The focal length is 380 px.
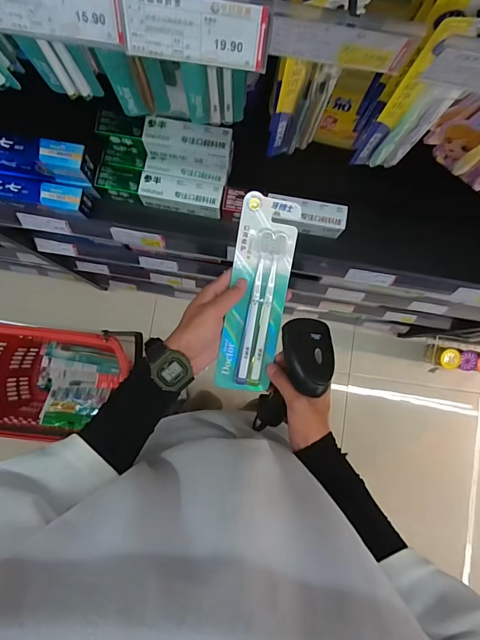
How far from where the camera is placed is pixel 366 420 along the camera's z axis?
141.7 centimetres

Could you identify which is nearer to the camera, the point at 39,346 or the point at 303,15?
the point at 303,15

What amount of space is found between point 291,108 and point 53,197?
0.470 metres

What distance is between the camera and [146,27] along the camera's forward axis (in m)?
0.258

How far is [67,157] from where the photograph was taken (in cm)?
62.3

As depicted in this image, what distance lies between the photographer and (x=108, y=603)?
212 millimetres

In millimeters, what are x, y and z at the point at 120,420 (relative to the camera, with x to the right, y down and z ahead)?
(-131, 110, 418)

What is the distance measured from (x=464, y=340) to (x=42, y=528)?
1249 mm

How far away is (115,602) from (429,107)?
480mm

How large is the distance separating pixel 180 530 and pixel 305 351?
0.233m

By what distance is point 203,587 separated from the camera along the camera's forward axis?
218 millimetres

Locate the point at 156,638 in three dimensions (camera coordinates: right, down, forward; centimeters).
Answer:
(-4.1, 15.6, 18.9)

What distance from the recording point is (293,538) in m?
0.292

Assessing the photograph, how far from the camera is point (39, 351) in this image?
4.219ft

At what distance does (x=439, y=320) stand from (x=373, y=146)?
2.805ft

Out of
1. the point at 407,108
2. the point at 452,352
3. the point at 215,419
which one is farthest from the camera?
the point at 452,352

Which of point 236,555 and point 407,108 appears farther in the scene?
point 407,108

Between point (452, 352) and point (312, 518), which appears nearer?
point (312, 518)

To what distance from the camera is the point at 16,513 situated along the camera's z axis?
1.099 feet

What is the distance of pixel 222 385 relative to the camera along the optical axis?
1.565 feet

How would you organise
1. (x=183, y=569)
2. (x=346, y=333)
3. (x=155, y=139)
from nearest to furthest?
(x=183, y=569) → (x=155, y=139) → (x=346, y=333)

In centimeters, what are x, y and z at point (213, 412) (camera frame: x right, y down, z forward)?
(-4.2, 14.6, 60.4)
